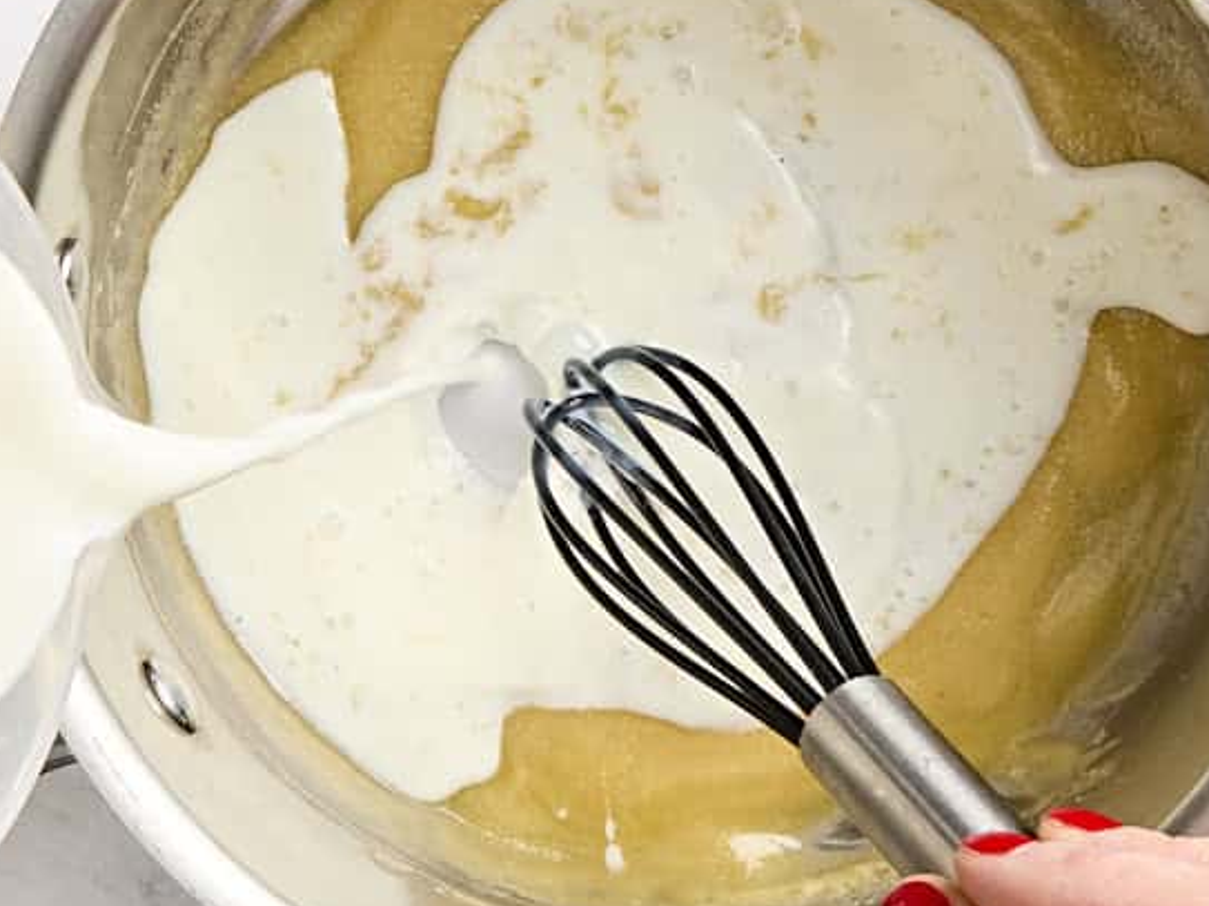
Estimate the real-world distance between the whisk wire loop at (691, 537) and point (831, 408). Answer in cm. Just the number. 3.6
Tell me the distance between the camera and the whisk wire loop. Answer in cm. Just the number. 66.1
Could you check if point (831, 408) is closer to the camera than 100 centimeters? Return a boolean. true
